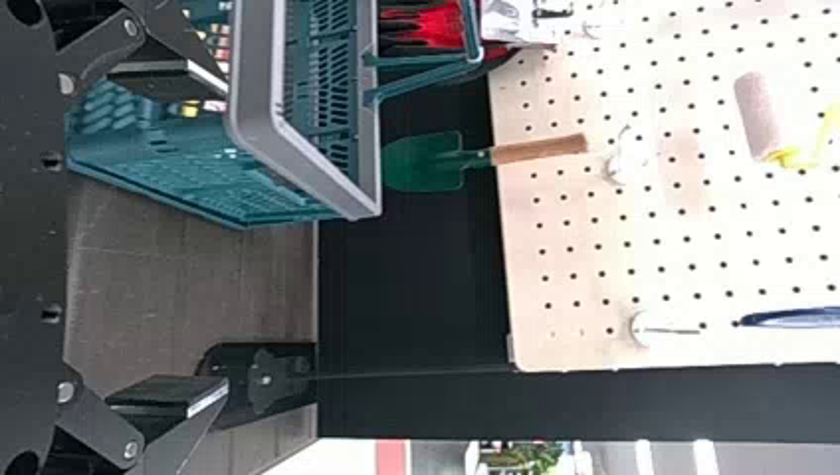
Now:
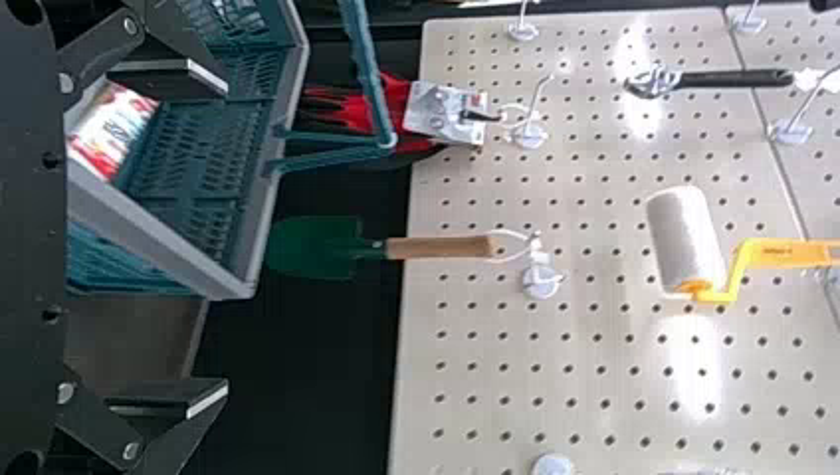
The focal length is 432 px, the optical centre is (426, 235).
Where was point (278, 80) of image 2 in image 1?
[354, 8]
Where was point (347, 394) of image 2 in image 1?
[457, 286]
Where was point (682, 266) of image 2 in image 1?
[771, 137]
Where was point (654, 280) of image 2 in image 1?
[734, 152]
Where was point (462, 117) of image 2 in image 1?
[535, 17]
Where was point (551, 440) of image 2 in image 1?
[646, 300]
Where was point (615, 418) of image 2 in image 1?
[701, 277]
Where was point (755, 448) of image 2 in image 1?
[831, 288]
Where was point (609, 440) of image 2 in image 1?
[696, 295]
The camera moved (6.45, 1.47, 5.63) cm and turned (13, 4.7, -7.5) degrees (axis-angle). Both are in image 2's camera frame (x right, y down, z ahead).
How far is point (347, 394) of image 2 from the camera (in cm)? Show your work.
Same point in image 1: (457, 286)
Lens distortion: small
Without the rotation = (457, 286) rotated by (-13, -4.7, 7.5) degrees = (408, 391)
Parallax in x = 408 - 347 = 61 px
Pixels from centre = 408 - 426 = -18 px
Depth = (focal length * move right - pixels from centre * move ahead) / parallax = (432 * 6.45 - (-18) * 5.63) / 61 = (2786.4 - (-101.34)) / 61 = 2887.74 / 61 = 47.3 cm
